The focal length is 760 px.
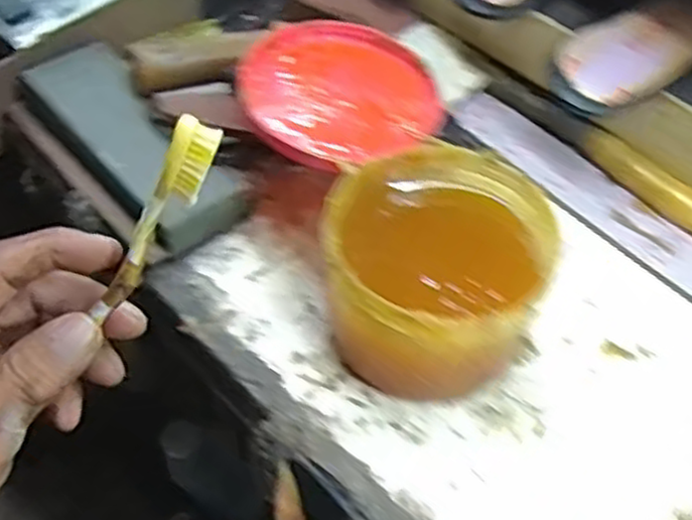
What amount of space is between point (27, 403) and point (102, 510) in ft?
2.807

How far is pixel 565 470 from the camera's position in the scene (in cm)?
40.5

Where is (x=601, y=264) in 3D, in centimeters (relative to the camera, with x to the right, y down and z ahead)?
(16.3, 0.3, 48.9)

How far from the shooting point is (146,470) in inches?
42.84

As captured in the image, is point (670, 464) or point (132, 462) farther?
point (132, 462)

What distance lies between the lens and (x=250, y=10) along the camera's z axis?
64.7 cm

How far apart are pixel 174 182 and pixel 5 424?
0.114m

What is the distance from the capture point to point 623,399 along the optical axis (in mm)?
435

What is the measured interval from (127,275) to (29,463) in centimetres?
85.1

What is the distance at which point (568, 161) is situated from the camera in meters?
0.544

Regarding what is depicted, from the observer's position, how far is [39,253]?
30.3 centimetres

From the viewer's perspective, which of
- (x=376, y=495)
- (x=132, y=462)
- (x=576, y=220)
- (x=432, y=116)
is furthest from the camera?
(x=132, y=462)

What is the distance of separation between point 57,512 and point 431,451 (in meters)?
0.830

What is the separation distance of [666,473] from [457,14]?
34.3 cm

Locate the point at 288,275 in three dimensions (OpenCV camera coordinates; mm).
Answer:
(-36, 10, 473)

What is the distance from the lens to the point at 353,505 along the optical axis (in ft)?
1.273

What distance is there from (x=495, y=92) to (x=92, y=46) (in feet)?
0.975

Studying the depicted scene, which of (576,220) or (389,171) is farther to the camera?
(576,220)

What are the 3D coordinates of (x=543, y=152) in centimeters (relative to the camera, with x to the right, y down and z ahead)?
(14.1, -7.6, 54.6)

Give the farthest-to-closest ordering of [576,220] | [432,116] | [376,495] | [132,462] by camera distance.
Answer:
1. [132,462]
2. [576,220]
3. [432,116]
4. [376,495]

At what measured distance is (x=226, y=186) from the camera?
1.588 ft

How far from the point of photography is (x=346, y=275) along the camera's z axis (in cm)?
38.5

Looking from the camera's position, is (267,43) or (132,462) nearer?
(267,43)
